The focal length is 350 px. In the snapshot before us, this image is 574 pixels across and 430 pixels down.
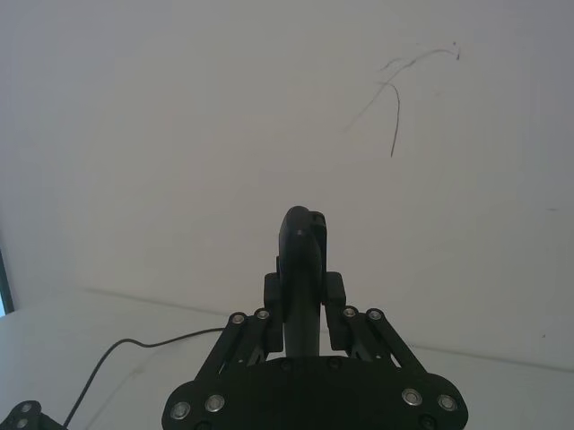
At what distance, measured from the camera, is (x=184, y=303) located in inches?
29.72

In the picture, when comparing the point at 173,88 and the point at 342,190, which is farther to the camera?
the point at 173,88

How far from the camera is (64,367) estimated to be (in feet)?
1.857

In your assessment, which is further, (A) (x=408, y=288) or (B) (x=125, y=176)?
(B) (x=125, y=176)

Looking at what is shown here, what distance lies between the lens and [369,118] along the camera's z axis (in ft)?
1.714

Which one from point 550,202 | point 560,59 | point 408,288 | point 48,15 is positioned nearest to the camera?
point 560,59

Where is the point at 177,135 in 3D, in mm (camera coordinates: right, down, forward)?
(-204, -145, 642)

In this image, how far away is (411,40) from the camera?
0.476 meters

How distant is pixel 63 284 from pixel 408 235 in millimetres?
835

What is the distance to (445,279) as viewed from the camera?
1.807 feet

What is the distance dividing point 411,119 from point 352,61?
0.394 ft

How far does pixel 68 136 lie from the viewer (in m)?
0.730

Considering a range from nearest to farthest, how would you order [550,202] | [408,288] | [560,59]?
[560,59], [550,202], [408,288]

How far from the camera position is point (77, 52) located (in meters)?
0.664

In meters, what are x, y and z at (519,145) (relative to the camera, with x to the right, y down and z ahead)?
(0.309, -0.093, 0.468)

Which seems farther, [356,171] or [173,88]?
[173,88]

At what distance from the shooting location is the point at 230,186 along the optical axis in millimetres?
634

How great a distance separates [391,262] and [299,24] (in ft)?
1.290

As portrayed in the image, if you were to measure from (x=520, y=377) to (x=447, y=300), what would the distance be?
14.1 cm

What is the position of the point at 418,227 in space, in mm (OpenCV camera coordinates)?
(200, 20, 543)

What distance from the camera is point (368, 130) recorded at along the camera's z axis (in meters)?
0.527

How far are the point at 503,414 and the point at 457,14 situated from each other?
1.712 ft

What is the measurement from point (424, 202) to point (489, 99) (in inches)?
6.39
